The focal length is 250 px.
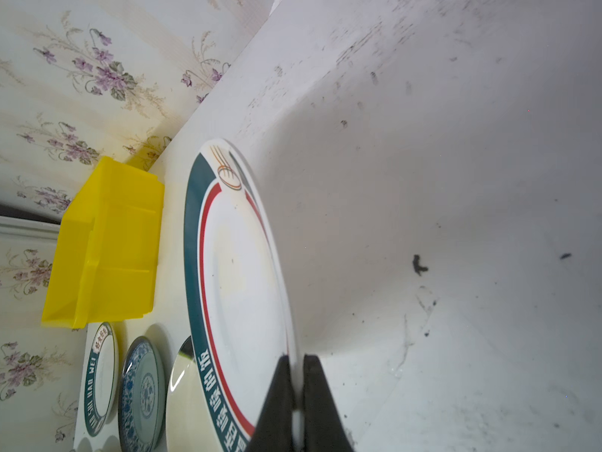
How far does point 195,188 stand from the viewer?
0.617ft

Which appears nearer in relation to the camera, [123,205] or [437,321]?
[437,321]

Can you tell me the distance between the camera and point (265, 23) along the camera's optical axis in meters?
0.335

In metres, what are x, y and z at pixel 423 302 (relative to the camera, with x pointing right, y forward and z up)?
(0.074, 0.157, -0.044)

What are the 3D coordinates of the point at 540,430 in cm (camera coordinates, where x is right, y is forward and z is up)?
(10.8, 11.8, -8.7)

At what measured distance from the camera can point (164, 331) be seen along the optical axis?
14.53 inches

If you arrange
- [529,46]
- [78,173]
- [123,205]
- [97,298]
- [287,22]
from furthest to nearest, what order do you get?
[78,173]
[123,205]
[97,298]
[287,22]
[529,46]

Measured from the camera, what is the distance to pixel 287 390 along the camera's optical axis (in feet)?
0.240

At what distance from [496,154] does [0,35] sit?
0.610 metres

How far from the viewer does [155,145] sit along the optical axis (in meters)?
0.526

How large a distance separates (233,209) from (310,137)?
4.80 inches

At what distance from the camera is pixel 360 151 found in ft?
0.669

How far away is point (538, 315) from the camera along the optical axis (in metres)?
0.124

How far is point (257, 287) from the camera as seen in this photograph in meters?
0.144

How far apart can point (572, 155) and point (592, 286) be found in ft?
0.192

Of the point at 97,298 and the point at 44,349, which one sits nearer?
the point at 97,298

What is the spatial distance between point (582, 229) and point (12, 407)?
3.186 ft

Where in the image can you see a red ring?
(204, 275)
